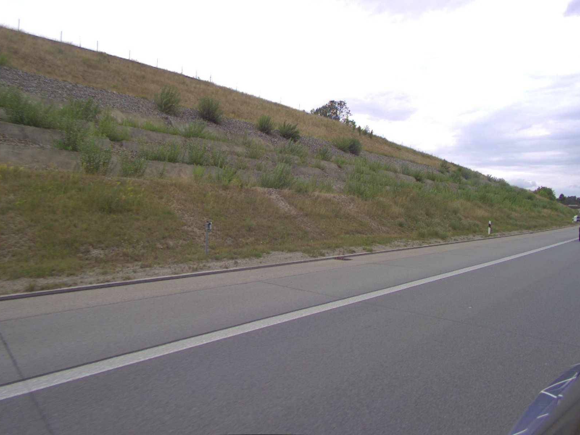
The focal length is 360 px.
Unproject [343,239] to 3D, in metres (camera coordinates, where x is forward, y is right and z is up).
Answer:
(16.18, 2.33, -0.95)

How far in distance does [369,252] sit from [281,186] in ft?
25.5

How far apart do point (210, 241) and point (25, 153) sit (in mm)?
8537

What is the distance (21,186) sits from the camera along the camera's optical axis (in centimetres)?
1035

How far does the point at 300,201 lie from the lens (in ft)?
61.7

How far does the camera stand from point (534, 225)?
41.2 meters

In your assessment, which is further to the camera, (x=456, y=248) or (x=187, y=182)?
(x=456, y=248)

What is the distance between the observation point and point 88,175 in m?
12.8

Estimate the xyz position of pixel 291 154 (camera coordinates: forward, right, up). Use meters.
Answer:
(27.95, 0.10, 4.71)

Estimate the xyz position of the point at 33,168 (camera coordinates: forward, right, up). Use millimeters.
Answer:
(13113, -9847, 1809)

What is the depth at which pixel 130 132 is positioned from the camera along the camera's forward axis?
2101cm

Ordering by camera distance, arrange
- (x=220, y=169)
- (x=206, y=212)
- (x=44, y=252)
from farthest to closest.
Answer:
(x=220, y=169), (x=206, y=212), (x=44, y=252)

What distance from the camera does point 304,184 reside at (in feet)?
69.1

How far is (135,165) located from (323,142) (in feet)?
106

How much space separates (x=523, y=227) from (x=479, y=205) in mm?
4878

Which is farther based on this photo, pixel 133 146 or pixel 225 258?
pixel 133 146

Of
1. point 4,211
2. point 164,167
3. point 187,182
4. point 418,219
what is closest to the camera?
point 4,211

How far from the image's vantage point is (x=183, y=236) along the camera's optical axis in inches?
450

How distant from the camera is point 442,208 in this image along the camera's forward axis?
29.7 metres

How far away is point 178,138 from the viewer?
926 inches

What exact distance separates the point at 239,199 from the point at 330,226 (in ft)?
15.2

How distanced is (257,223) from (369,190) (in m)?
12.7

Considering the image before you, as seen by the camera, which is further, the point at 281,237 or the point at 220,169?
the point at 220,169
